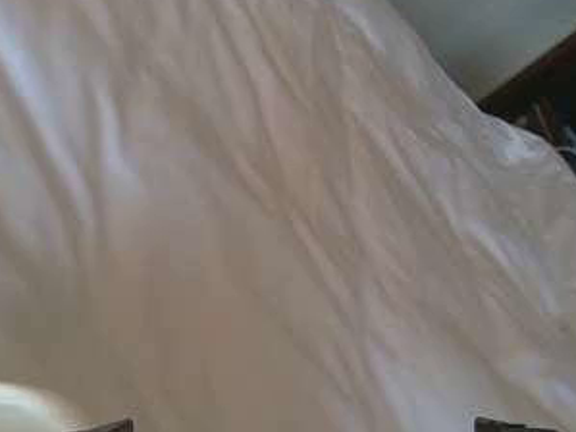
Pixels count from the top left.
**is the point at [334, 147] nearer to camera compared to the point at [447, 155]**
Yes

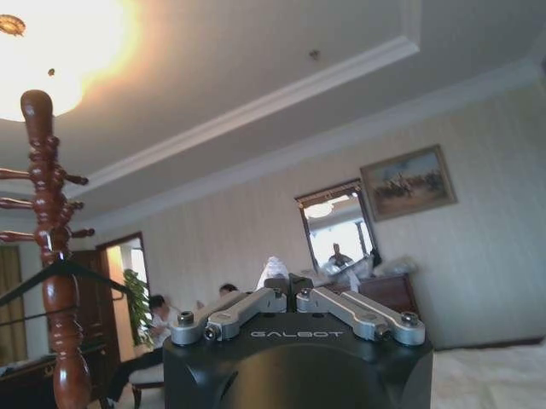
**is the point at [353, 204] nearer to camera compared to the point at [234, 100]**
No

